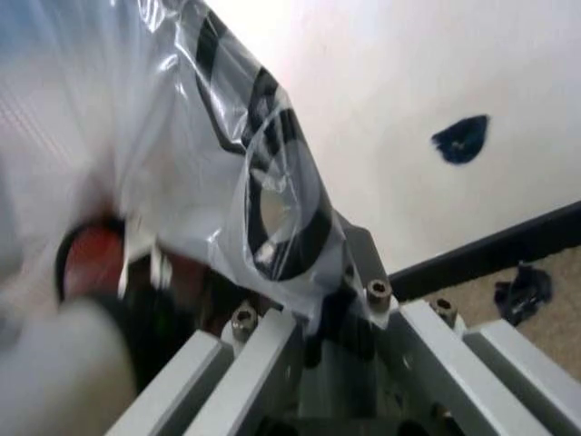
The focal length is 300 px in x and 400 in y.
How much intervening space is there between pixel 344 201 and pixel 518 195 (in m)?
0.24

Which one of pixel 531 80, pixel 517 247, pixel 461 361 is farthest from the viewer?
pixel 517 247

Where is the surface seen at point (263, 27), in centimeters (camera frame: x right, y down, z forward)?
(-3.4, -20.3, 41.6)

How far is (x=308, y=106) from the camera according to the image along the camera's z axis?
0.44m

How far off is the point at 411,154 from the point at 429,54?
0.10m

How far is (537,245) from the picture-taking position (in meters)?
0.41

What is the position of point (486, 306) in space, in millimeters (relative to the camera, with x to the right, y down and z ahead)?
(293, 96, 432)

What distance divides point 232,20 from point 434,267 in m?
0.43

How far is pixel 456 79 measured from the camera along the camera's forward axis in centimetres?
36.8

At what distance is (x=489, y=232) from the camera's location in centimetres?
43.4

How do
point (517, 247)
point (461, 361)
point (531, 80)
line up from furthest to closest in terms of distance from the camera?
1. point (517, 247)
2. point (531, 80)
3. point (461, 361)

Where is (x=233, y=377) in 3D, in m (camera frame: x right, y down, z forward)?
(-0.013, 0.027, 0.068)

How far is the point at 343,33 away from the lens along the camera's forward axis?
0.39 metres

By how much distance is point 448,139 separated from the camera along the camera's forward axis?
1.314ft

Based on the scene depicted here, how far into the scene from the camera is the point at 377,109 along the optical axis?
413mm

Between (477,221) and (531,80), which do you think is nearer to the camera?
(531,80)

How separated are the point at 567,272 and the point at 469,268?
11.3 centimetres

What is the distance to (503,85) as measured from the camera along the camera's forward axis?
35.5 centimetres

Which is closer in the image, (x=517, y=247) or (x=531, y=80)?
(x=531, y=80)

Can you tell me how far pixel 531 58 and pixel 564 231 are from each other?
187 millimetres

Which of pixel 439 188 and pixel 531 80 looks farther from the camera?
pixel 439 188

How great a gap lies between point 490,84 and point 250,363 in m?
0.41

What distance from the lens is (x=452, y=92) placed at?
375mm
